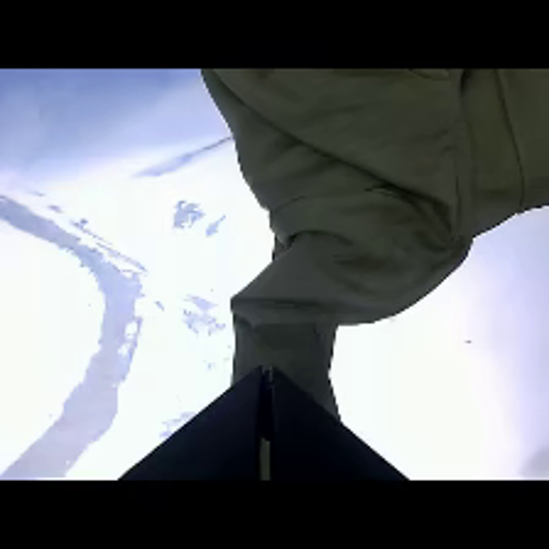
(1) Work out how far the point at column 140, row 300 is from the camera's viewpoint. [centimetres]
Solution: Maybe 42.6 cm.
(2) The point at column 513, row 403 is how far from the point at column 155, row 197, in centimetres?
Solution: It comes to 30.1 cm.
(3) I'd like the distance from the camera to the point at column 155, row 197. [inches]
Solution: Estimated at 17.3 in.
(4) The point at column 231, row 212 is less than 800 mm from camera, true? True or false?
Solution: true
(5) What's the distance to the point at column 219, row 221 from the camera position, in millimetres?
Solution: The point at column 219, row 221 sits about 439 mm away.
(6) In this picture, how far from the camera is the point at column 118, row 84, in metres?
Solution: Close to 0.430 m.
